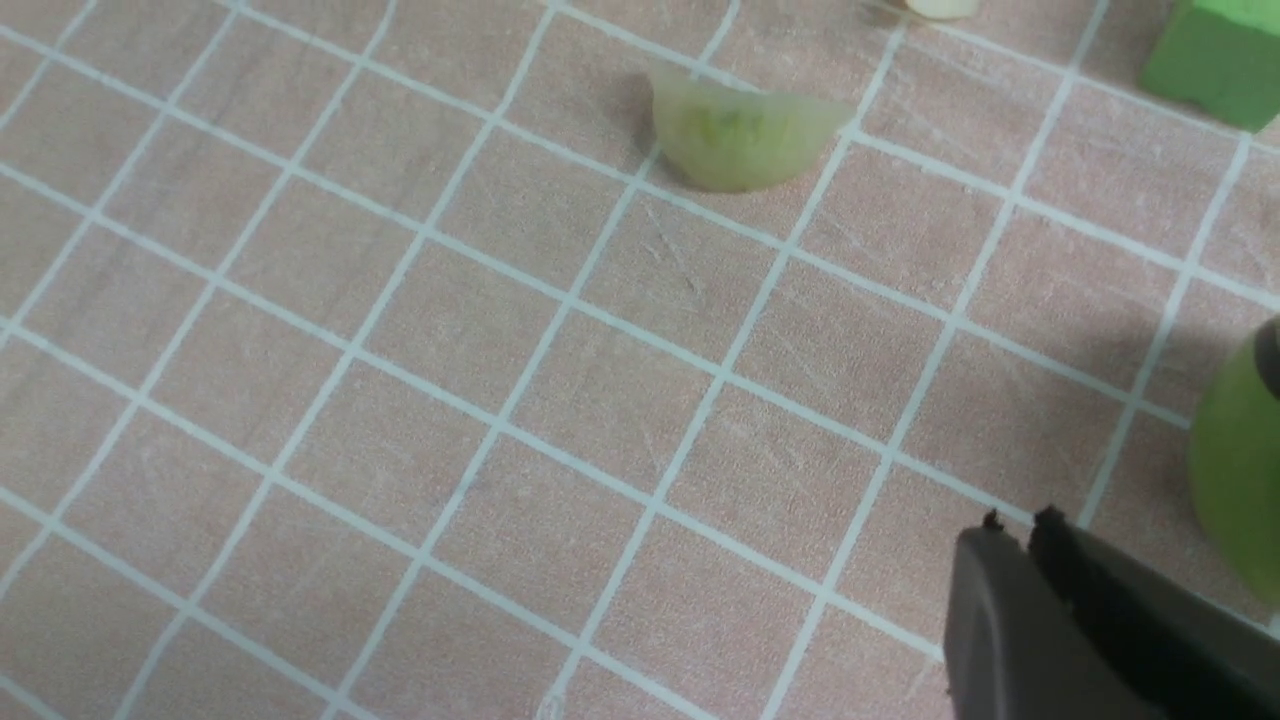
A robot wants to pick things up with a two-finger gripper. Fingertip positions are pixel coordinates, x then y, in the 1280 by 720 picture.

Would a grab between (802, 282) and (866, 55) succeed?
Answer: No

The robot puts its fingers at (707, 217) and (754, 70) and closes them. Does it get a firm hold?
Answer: Yes

